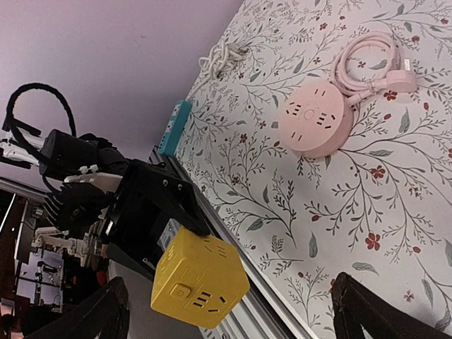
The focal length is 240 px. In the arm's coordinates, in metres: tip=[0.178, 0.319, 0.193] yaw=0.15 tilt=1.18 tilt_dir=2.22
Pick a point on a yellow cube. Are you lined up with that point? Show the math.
Yellow cube: pixel (201, 279)
Where the gripper would land if it went straight down: (368, 276)
Gap right in the picture ≈ -0.066 m
Gap up in the picture ≈ 0.010 m
Picture right, in the arm's axes = (cos(yaw), sin(yaw)) = (cos(0.15), sin(0.15)) = (0.989, 0.149)
Picture up, in the arm's axes = (-sin(yaw), cos(yaw)) = (-0.149, 0.989)
Move = gap right × picture right + gap up × picture up = -0.066 × (0.989, 0.149) + 0.010 × (-0.149, 0.989) = (-0.067, 0.000) m
New position = tip + move = (0.178, 0.319) + (-0.067, 0.000) = (0.111, 0.319) m
Length of the move = √((-0.067)² + 0.000²) = 0.067 m
Lined up (within 0.02 m)? 0.067 ≥ 0.02, so no
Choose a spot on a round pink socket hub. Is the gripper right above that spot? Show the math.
Round pink socket hub: pixel (316, 116)
Where the gripper would land if it went straight down: (368, 276)
Gap right in the picture ≈ -0.009 m
Gap up in the picture ≈ 0.190 m
Picture right, in the arm's axes = (cos(yaw), sin(yaw)) = (cos(0.15), sin(0.15)) = (0.989, 0.149)
Picture up, in the arm's axes = (-sin(yaw), cos(yaw)) = (-0.149, 0.989)
Move = gap right × picture right + gap up × picture up = -0.009 × (0.989, 0.149) + 0.190 × (-0.149, 0.989) = (-0.037, 0.187) m
New position = tip + move = (0.178, 0.319) + (-0.037, 0.187) = (0.141, 0.506) m
Length of the move = √((-0.037)² + 0.187²) = 0.191 m
Lined up (within 0.02 m)? 0.191 ≥ 0.02, so no
